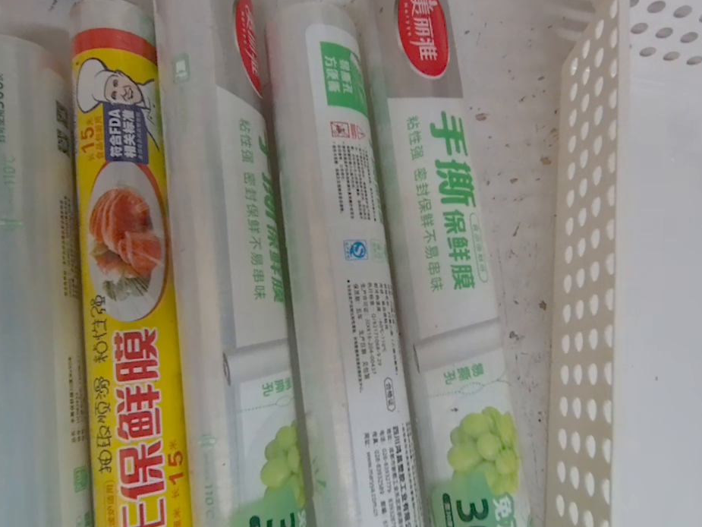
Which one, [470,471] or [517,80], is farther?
[517,80]

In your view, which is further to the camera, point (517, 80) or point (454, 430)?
point (517, 80)

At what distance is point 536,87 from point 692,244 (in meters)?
0.13

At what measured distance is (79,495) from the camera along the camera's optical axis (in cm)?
22.1

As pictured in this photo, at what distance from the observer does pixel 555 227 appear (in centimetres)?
27.8

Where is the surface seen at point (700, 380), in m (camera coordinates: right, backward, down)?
(0.198, -0.269, 0.062)

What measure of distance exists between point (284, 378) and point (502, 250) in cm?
13.8

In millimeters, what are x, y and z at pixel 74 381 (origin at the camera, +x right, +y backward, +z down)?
(-118, -231, 48)

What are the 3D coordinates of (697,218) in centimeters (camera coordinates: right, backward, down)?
(20.8, -28.8, -2.5)

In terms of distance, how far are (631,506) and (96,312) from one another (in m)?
0.28

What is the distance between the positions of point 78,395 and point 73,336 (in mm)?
24

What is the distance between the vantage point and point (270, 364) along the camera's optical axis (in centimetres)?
22.2

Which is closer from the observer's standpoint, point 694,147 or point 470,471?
point 470,471

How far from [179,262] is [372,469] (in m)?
0.12

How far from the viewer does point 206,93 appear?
238 mm

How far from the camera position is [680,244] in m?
0.28

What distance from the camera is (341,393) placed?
0.22 meters

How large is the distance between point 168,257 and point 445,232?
0.416ft

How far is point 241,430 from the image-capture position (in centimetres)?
21.1

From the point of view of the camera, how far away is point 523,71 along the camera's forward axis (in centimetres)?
30.4

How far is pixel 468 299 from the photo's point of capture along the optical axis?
0.23m
